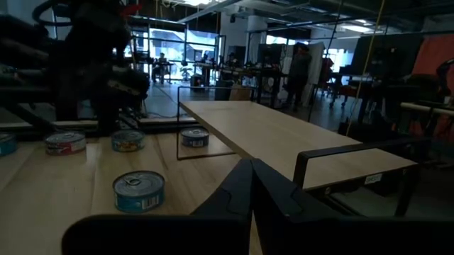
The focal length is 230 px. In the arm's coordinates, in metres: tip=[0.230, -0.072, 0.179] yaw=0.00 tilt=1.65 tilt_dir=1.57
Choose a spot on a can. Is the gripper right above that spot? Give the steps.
Can: at (139, 185)
Spot straight below the gripper: below the picture
Error right in the picture ≈ -0.149 m
Error up in the picture ≈ 0.245 m
Picture right, in the arm's axes = (cos(yaw), sin(yaw)) = (cos(0.00), sin(0.00)) = (1.000, 0.000)
Picture up, in the arm's axes = (-sin(yaw), cos(yaw)) = (0.000, 1.000)
Move = error right × picture right + error up × picture up = -0.149 × (1.000, 0.000) + 0.245 × (0.000, 1.000) = (-0.149, 0.245) m
Goal = tip + move = (0.230, -0.072) + (-0.149, 0.245) = (0.081, 0.173) m
Distance to move = √((-0.149)² + 0.245²) = 0.287 m
Lined up (within 0.02 m)? 0.287 ≥ 0.02, so no
